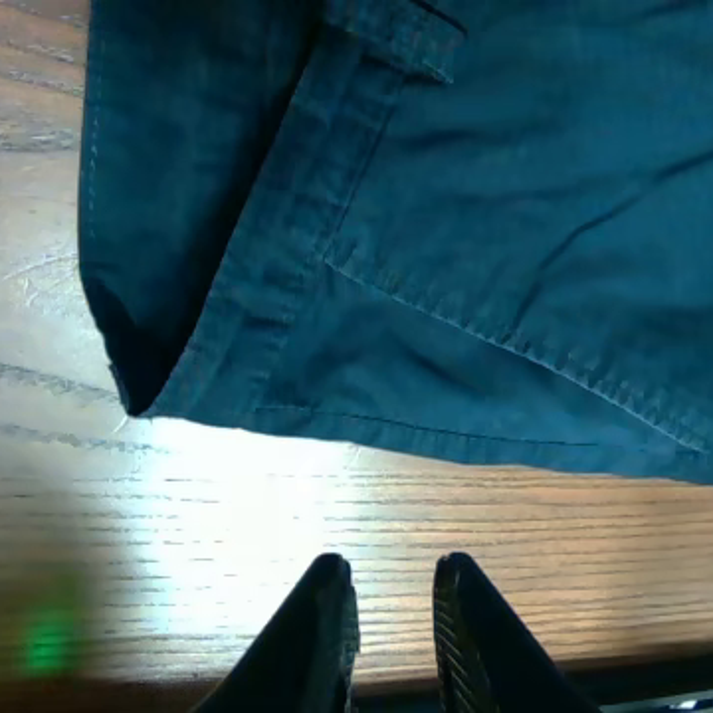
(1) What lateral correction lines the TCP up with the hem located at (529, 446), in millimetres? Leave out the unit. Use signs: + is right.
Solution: 45
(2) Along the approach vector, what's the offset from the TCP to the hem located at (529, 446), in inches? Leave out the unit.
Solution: 4.4
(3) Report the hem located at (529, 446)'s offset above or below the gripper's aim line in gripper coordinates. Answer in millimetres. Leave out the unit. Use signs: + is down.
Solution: 50
